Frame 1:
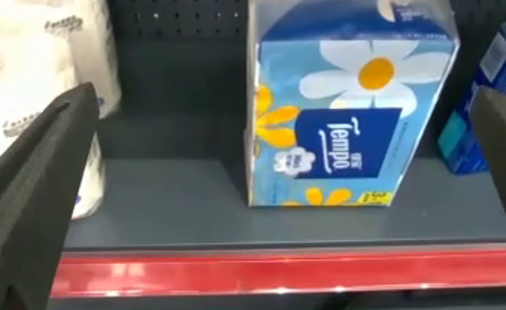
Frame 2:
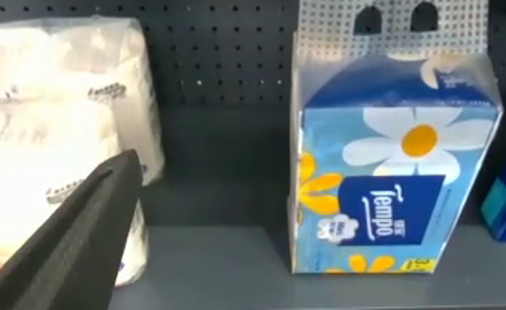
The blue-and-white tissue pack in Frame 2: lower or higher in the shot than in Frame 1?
lower

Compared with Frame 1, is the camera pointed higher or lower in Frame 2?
higher

